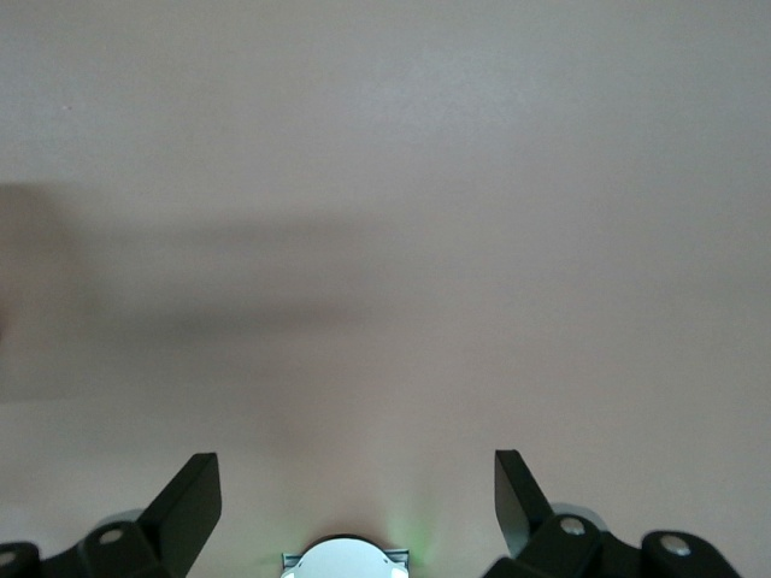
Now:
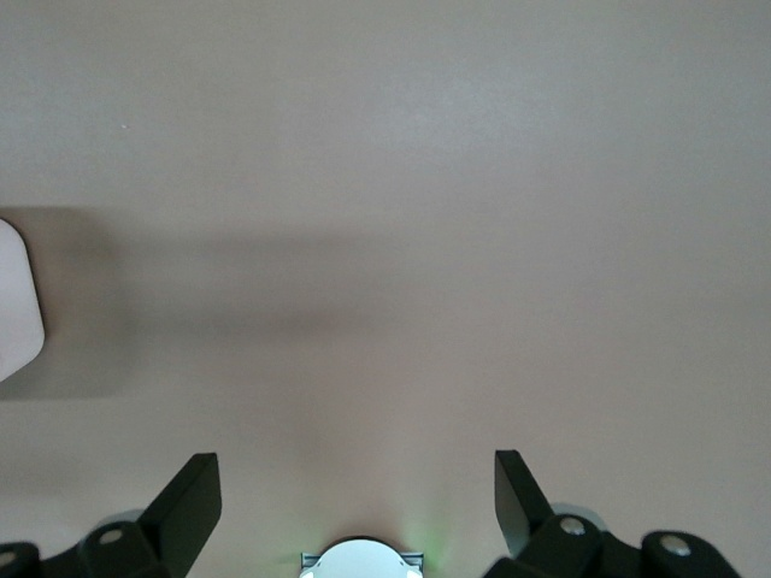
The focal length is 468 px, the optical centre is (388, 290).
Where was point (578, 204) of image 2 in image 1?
[562, 181]
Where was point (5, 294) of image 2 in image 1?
out of view
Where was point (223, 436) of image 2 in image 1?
[195, 436]
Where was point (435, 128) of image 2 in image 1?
[405, 101]
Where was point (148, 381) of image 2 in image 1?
[111, 381]
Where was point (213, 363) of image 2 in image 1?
[179, 360]
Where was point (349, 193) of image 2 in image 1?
[315, 175]
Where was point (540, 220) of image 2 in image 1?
[521, 200]
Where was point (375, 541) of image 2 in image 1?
[358, 539]
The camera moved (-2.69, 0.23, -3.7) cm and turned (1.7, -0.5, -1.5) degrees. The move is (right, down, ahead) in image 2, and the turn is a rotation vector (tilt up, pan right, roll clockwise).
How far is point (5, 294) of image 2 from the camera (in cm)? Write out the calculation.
In image 1: out of view, so can't triangulate
Depth ≈ 52.1 cm
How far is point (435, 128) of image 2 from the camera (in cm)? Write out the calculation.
In image 1: (405, 101)
Lens distortion: small
With the camera's turn undone = (405, 101) rotated by (-1.7, 0.5, 1.5) degrees = (414, 117)
Disparity in x = 414 − 435 = -21 px
Pixels from centre = 414 − 388 = 26 px
Depth = (focal length × move right − pixels from centre × move ahead) ÷ disparity = (468 × (-2.69) − 26 × (-3.7)) ÷ (-21) = (-1258.92 − (-96.2)) ÷ (-21) = -1162.72 ÷ (-21) = 55.4 cm
